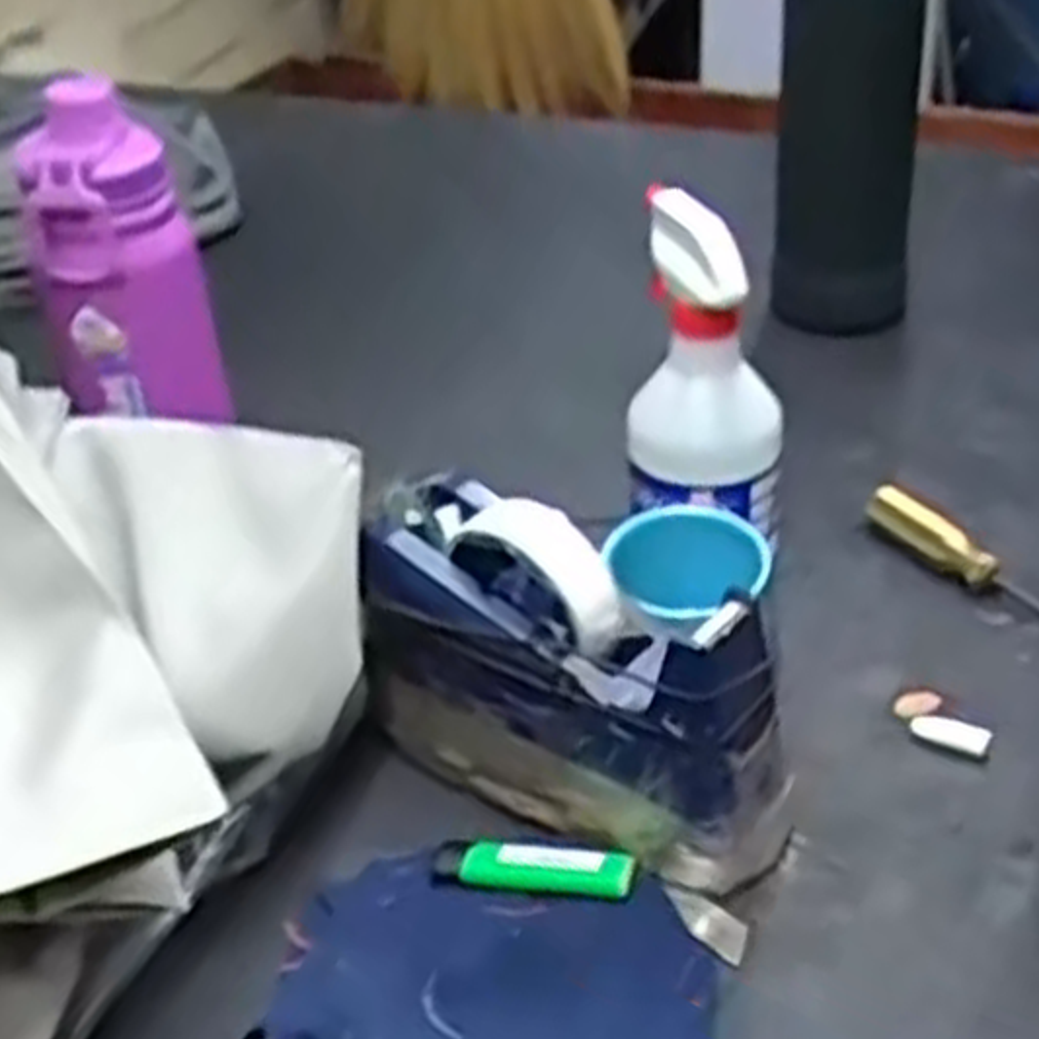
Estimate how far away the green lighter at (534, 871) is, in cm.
60.8
